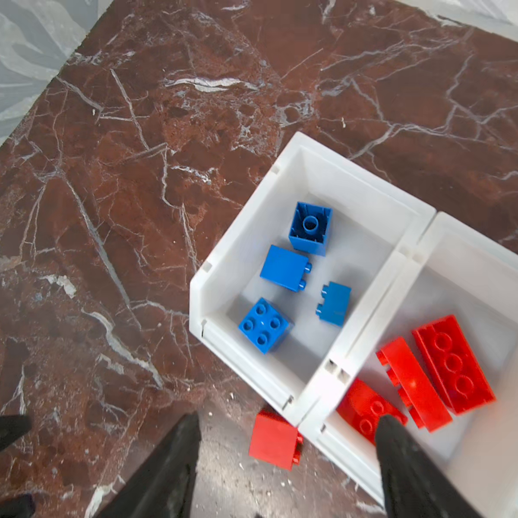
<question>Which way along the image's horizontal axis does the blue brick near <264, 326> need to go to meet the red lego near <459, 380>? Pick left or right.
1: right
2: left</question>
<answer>1</answer>
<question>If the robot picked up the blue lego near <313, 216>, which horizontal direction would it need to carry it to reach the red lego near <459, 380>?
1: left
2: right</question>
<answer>2</answer>
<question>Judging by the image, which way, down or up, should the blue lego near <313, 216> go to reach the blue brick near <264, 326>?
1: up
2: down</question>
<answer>2</answer>
